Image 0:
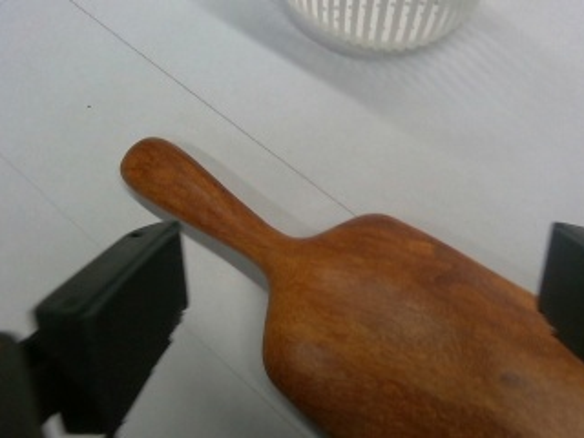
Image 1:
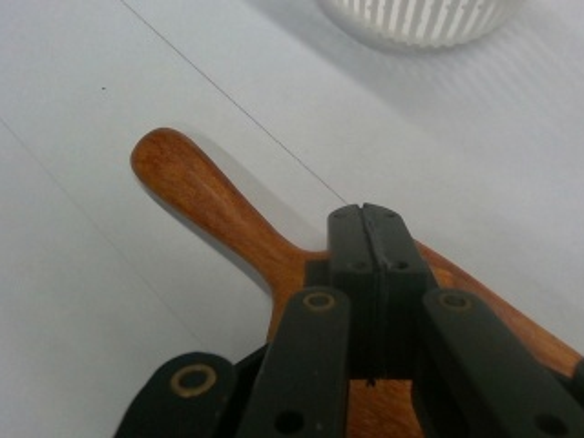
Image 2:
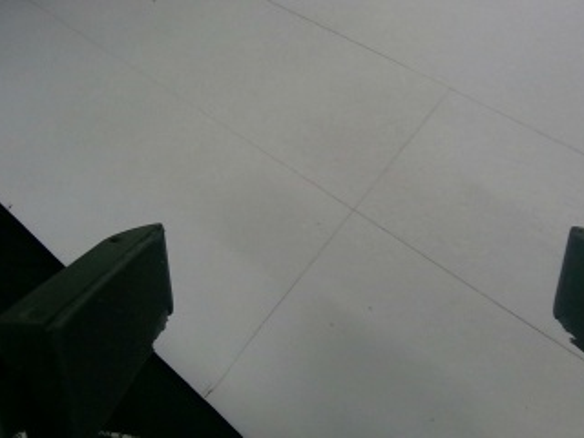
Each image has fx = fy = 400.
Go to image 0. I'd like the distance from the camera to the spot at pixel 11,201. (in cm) 21.8 cm.
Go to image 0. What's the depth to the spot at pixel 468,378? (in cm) 12.5 cm.
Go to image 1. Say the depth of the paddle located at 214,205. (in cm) 17.2 cm.
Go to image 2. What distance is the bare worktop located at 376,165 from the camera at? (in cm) 20.6 cm.
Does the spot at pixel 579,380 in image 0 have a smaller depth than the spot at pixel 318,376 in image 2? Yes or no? Yes.
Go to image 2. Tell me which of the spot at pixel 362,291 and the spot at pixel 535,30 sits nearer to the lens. The spot at pixel 362,291.
